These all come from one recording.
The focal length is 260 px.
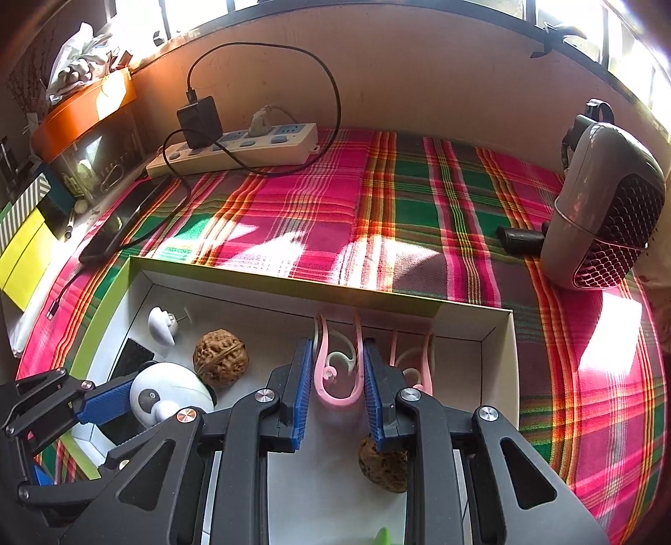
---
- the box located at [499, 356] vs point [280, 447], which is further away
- the box located at [499, 356]
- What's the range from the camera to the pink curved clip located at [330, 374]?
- 112 millimetres
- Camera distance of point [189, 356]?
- 135 millimetres
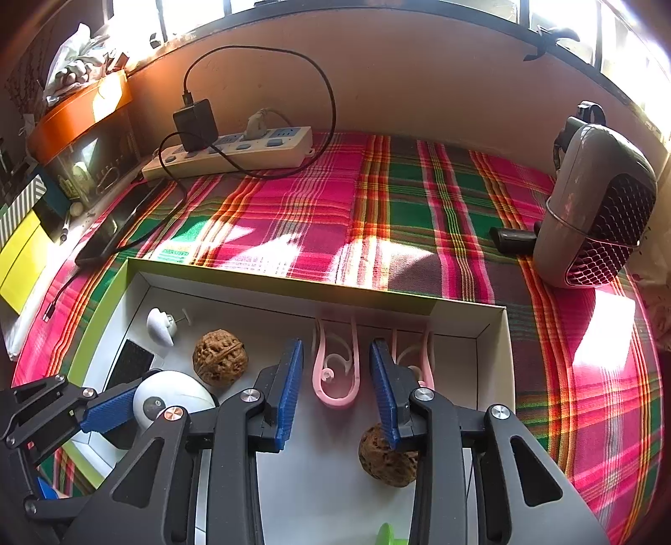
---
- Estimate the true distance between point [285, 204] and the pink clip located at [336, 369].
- 155 millimetres
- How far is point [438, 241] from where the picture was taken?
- 186 millimetres
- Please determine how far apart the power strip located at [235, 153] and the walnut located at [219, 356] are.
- 240 millimetres
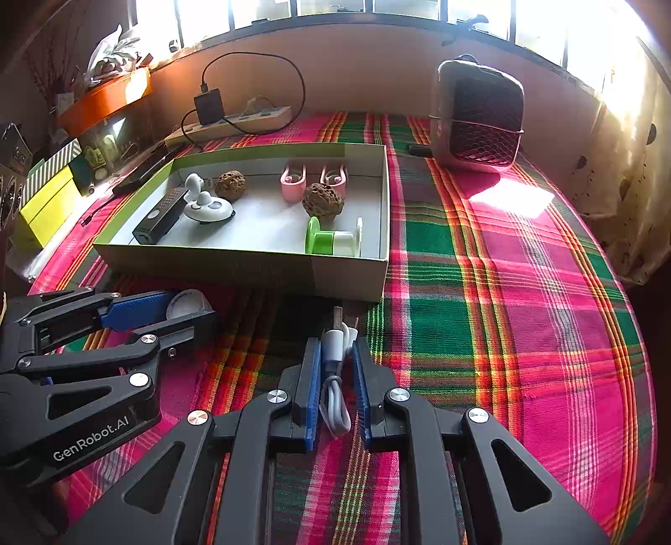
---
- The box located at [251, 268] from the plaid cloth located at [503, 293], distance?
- 159 millimetres
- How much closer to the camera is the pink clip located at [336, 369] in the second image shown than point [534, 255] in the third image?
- 48 millimetres
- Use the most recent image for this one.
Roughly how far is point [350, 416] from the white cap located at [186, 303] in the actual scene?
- 106 millimetres
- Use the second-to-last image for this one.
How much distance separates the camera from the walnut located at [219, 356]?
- 111 millimetres
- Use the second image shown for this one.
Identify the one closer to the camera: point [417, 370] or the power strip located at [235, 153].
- point [417, 370]
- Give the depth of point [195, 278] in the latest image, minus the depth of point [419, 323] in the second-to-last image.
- 30 millimetres
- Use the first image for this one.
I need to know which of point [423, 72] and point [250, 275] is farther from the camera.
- point [423, 72]
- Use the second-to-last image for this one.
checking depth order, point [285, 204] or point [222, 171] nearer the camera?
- point [285, 204]
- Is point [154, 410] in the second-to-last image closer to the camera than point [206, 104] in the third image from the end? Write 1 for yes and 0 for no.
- 1
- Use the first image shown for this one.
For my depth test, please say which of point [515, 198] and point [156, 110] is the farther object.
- point [156, 110]
